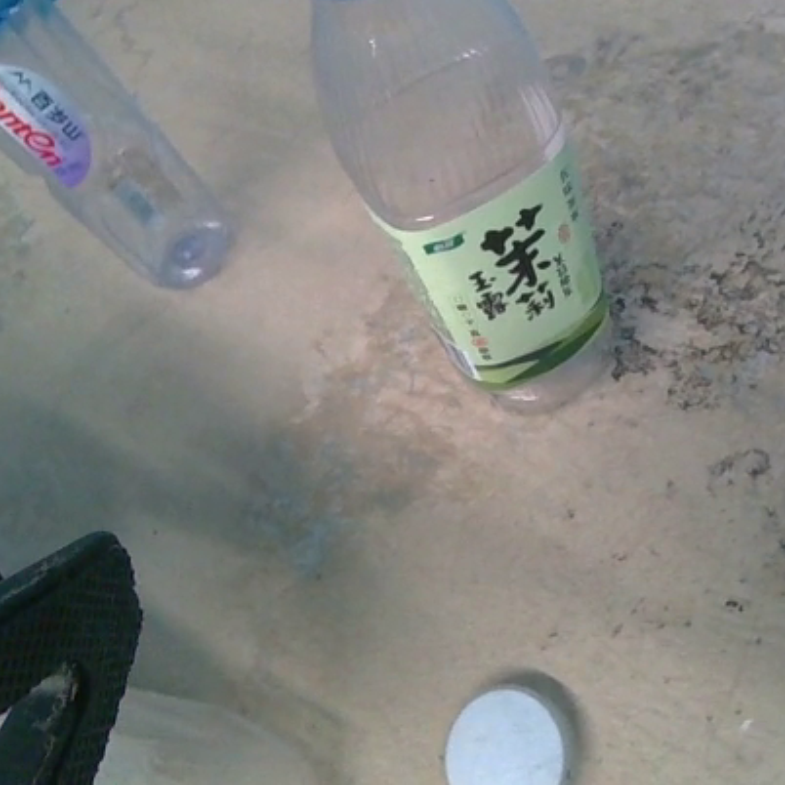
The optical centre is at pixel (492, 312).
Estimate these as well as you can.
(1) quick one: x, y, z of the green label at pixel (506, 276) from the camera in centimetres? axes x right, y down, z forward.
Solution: (0.4, -1.1, 23.0)
